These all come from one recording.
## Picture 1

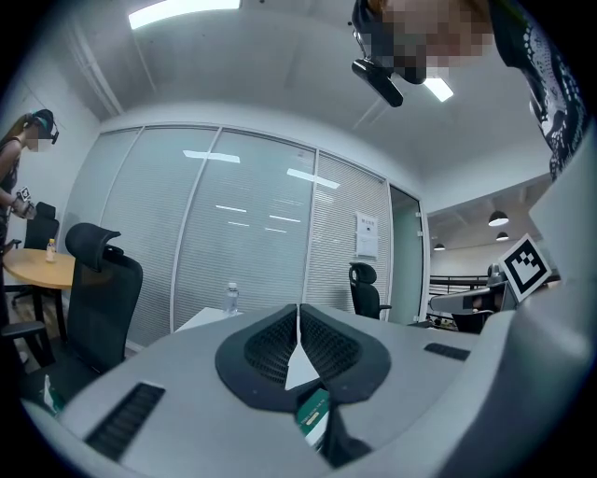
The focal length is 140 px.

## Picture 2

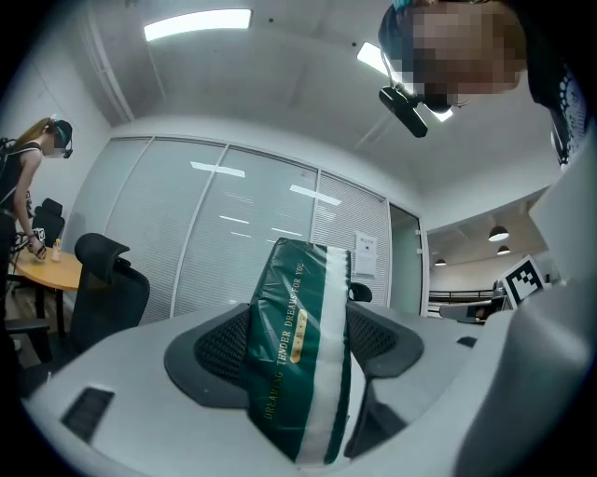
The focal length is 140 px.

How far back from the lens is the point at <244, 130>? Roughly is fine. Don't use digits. one hundred forty-three centimetres
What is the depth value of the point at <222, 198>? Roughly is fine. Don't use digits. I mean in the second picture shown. one hundred twenty centimetres
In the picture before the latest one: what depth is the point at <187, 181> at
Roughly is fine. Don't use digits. one hundred three centimetres
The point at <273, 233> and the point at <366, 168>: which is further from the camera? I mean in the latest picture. the point at <366, 168>
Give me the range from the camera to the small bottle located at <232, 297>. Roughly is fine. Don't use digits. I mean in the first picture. fifty-three centimetres
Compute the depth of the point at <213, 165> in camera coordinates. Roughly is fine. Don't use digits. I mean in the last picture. one hundred twenty-four centimetres
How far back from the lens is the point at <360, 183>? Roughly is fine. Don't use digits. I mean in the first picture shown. one hundred fifty-five centimetres
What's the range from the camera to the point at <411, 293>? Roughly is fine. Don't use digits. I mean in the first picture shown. one hundred seventy-seven centimetres
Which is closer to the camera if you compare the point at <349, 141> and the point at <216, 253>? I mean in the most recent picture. the point at <216, 253>
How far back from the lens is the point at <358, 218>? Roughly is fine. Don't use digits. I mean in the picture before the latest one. one hundred forty-five centimetres
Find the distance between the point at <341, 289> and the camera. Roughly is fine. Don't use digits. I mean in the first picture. one hundred twenty-eight centimetres
